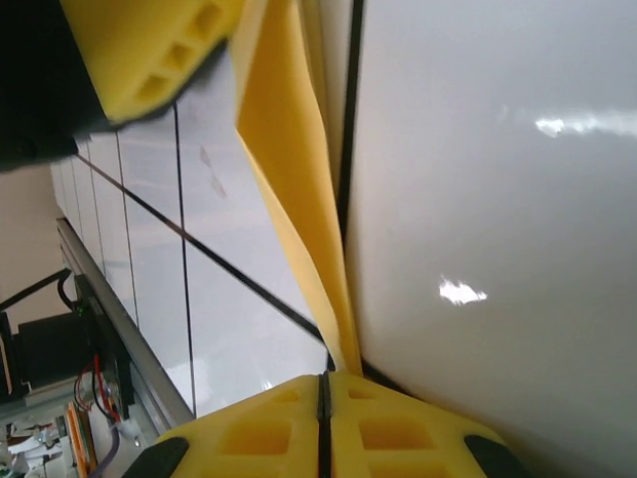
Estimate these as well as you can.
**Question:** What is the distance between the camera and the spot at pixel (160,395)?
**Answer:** Roughly 24.9 centimeters.

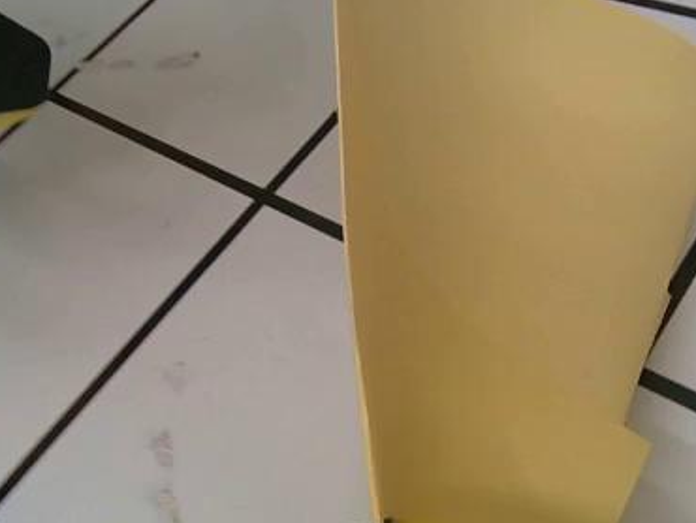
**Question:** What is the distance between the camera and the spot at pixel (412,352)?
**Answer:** Roughly 10.6 centimeters.

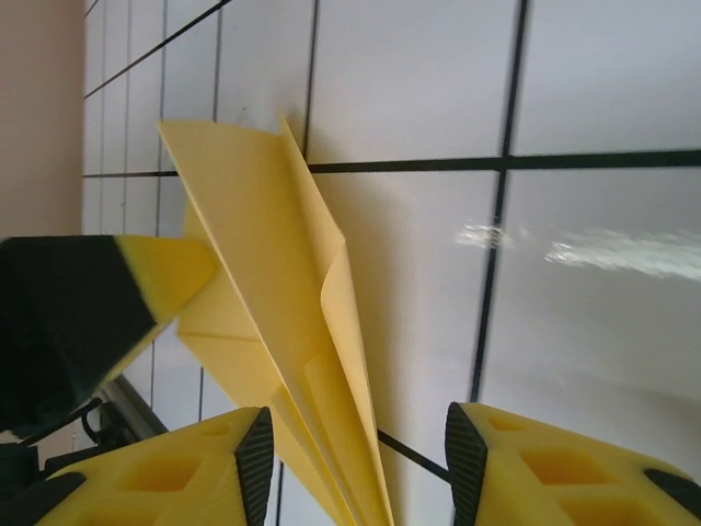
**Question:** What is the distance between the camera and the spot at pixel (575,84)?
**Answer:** Roughly 10.9 centimeters.

